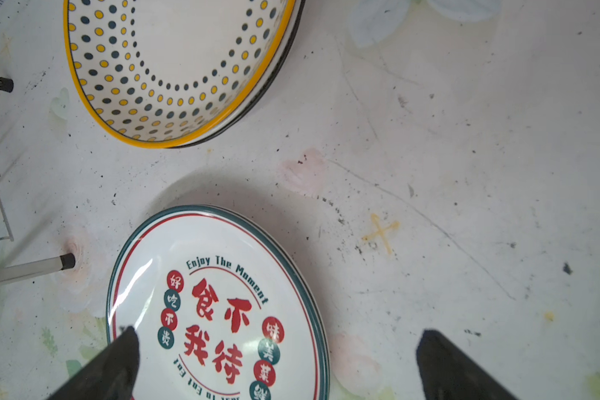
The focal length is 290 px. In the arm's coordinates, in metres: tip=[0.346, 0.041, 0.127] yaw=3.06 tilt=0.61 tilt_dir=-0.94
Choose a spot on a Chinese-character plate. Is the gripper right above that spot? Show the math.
Chinese-character plate: at (208, 290)
Where the gripper would land: (346, 256)
Offset right in the image ≈ -0.110 m
Offset up in the image ≈ -0.034 m
Image right, in the arm's axes = (cos(yaw), sin(yaw)) = (cos(3.06), sin(3.06)) = (-0.997, 0.082)
Image up, in the arm's axes = (-sin(yaw), cos(yaw)) = (-0.082, -0.997)
Move = offset right × image right + offset up × image up = -0.110 × (-0.997, 0.082) + (-0.034) × (-0.082, -0.997) = (0.112, 0.025) m
New position = tip + move = (0.346, 0.041) + (0.112, 0.025) = (0.458, 0.066) m
Distance to move = √(0.112² + 0.025²) = 0.115 m
Lined up (within 0.02 m)? 0.115 ≥ 0.02, so no
